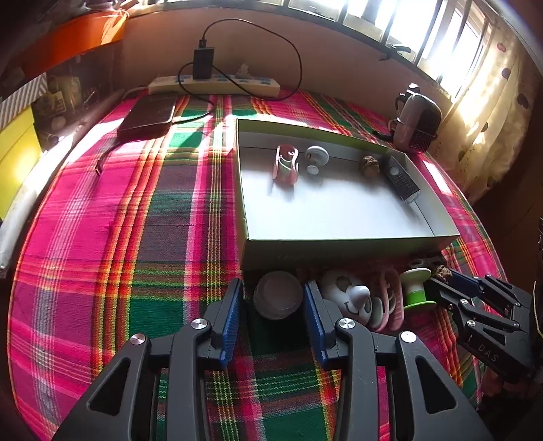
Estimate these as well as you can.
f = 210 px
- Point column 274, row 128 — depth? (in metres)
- Close to 0.203 metres.
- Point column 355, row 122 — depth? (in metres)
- Close to 0.376 metres.
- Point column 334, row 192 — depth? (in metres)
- Close to 0.203 metres.
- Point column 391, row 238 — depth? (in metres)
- Close to 0.132 metres.
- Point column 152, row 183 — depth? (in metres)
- Close to 0.166 metres.
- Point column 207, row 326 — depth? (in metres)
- Close to 0.076 metres.
